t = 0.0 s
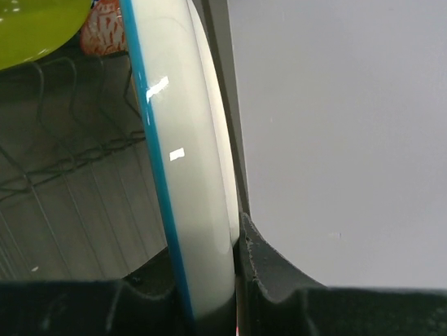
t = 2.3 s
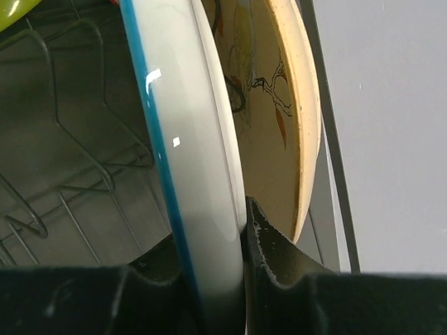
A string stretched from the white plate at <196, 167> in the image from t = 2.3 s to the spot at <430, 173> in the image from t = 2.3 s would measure 44cm.
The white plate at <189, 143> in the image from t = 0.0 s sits 7cm from the camera.
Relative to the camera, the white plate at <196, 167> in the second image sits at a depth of 7cm.
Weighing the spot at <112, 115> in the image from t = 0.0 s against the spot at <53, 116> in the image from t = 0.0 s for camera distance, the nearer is the spot at <53, 116> in the image from t = 0.0 s.
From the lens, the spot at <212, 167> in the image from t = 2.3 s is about 7cm away.
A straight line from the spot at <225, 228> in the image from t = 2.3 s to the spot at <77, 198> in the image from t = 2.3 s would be 19cm long.
